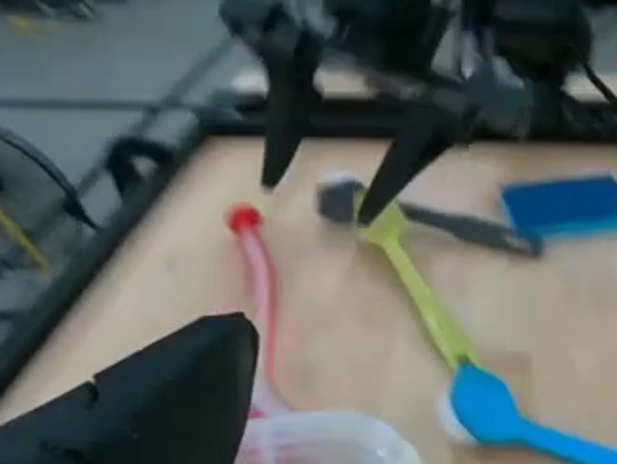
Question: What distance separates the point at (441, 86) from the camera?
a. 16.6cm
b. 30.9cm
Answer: b.

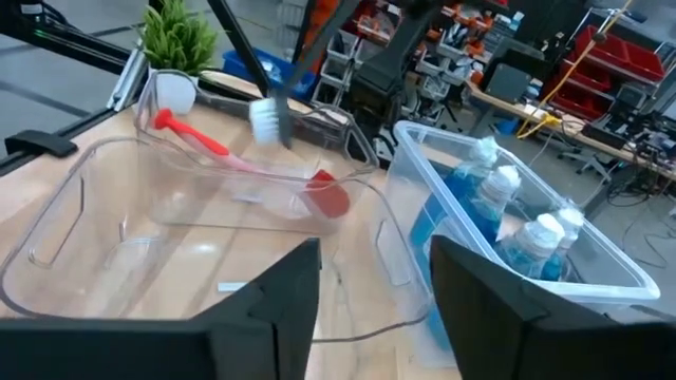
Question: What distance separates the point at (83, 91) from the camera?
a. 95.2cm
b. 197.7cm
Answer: b.

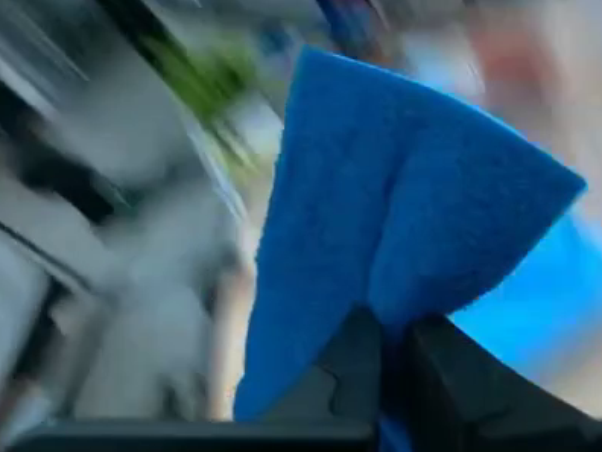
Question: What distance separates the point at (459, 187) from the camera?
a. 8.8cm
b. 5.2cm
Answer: a.

